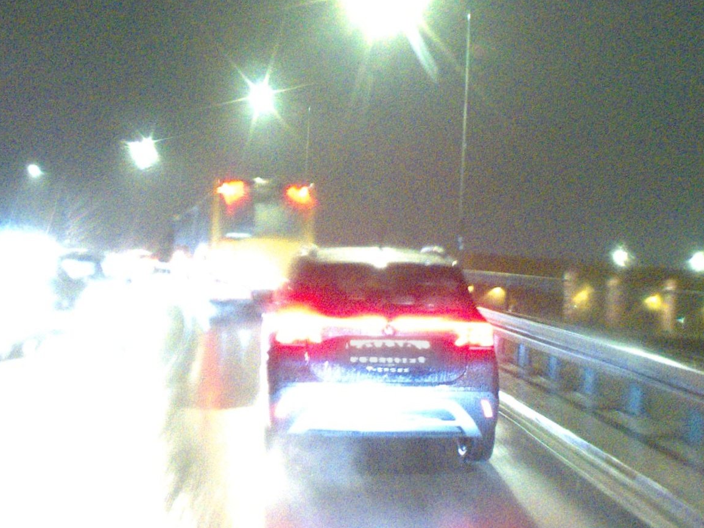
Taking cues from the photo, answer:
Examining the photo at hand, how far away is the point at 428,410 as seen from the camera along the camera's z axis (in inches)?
248

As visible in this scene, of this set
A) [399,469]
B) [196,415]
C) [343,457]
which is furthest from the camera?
[196,415]

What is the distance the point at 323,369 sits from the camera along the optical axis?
20.5ft

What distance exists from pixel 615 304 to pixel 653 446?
9758mm

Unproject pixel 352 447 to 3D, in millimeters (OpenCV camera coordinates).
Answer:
(1, 1097, 6176)

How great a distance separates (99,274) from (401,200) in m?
11.9

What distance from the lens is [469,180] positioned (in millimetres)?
6362

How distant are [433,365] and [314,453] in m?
0.97

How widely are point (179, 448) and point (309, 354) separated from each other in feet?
5.79

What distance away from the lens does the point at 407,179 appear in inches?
253

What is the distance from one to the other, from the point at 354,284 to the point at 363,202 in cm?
51

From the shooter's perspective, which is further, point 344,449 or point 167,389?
point 167,389

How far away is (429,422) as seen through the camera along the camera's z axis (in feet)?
20.7

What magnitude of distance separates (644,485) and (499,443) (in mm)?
1034

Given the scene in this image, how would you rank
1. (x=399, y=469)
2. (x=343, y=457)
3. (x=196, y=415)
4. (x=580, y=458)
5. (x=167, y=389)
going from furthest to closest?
(x=167, y=389)
(x=196, y=415)
(x=580, y=458)
(x=399, y=469)
(x=343, y=457)

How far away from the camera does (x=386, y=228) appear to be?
6.40 metres

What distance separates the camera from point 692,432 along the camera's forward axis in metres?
7.79

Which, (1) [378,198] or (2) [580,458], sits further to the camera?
(2) [580,458]

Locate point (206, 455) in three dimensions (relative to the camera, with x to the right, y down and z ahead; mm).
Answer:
(-1063, 1340, 7229)

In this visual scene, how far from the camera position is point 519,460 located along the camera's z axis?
21.0 ft

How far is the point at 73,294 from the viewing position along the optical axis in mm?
14928

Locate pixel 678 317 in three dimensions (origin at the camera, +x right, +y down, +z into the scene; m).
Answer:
(4.82, 0.75, 14.48)

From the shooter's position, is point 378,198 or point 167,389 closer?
point 378,198
